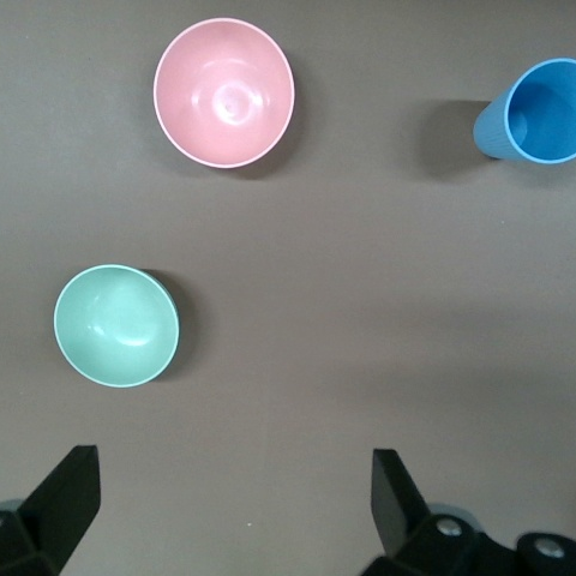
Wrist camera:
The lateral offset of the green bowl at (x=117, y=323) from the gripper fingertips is 6.5 inches left.
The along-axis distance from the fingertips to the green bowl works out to 15.0 inches.
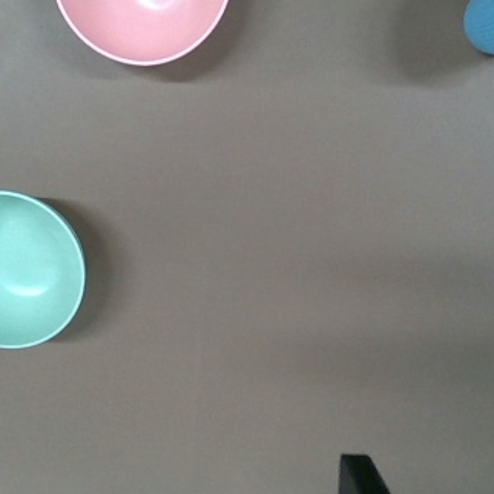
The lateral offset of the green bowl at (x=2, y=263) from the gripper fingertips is 6.9 inches left.
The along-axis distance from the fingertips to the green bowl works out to 15.0 inches.
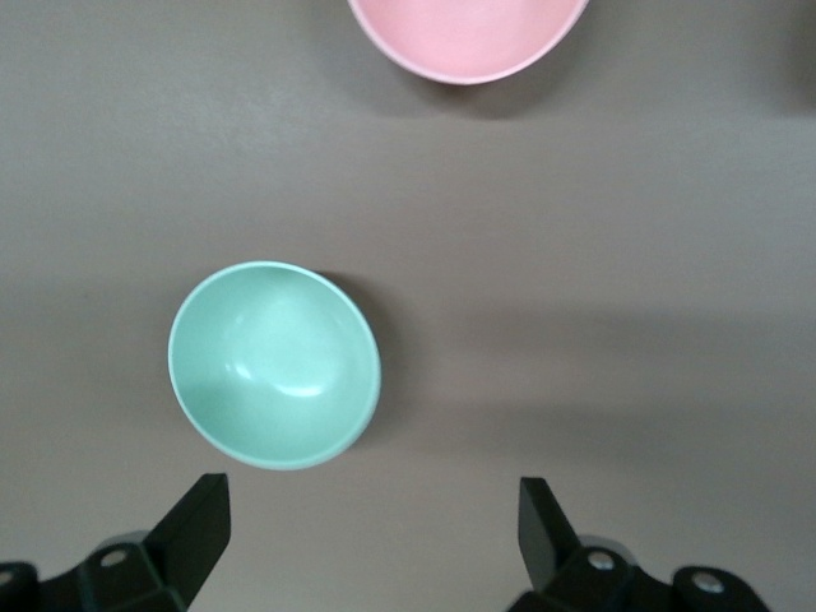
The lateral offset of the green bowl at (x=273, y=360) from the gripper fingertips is 3.5 inches left.
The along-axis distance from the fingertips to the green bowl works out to 7.8 inches.
